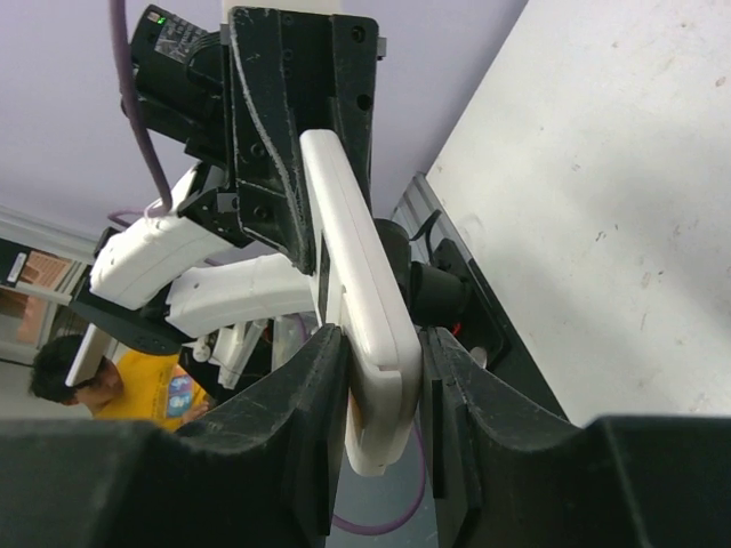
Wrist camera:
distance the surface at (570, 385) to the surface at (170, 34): 0.349 metres.
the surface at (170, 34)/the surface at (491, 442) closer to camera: The surface at (491, 442).
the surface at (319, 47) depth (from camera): 0.226 metres.
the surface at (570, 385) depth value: 0.357 metres.
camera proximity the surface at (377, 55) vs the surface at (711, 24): The surface at (377, 55).
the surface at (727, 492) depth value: 0.030 metres.
